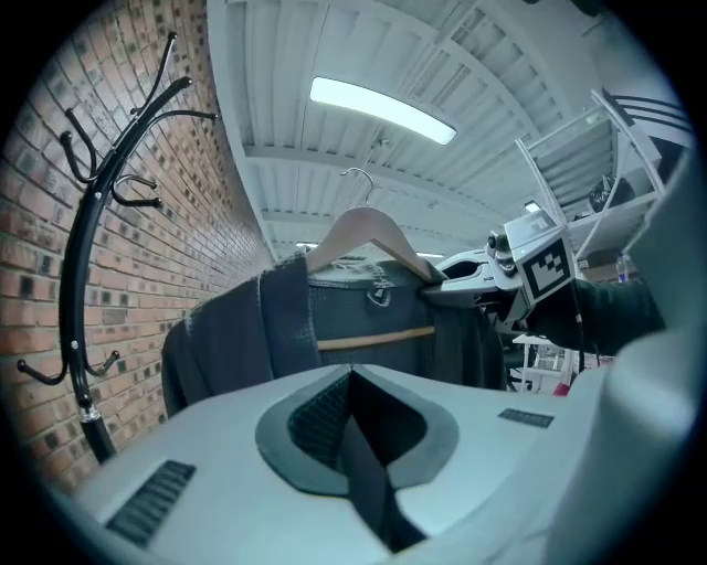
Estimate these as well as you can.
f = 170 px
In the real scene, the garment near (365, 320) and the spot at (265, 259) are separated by 3.552 meters, point to point.
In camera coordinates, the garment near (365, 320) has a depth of 0.184 meters.
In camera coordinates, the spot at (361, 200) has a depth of 2.785 meters.
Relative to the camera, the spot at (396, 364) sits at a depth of 0.184 meters.
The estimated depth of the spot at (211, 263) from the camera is 1.053 meters.
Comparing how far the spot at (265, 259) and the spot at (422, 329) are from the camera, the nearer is the spot at (422, 329).
